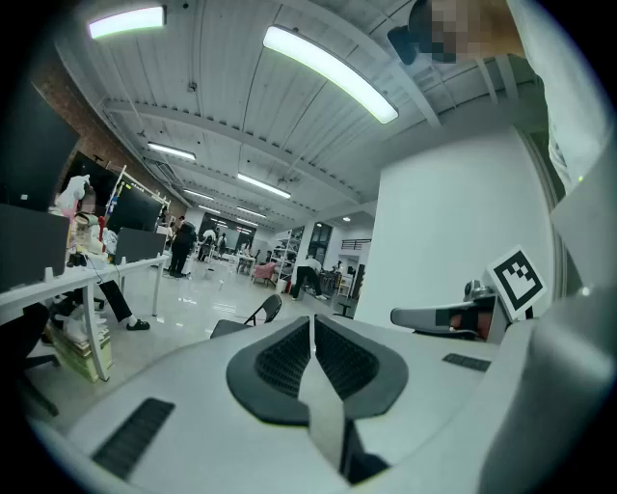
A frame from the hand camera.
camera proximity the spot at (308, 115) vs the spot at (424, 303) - the spot at (424, 303)
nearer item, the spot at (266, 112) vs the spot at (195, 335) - the spot at (195, 335)
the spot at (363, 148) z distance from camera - 1.8 meters
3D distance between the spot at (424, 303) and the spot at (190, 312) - 2.7 meters
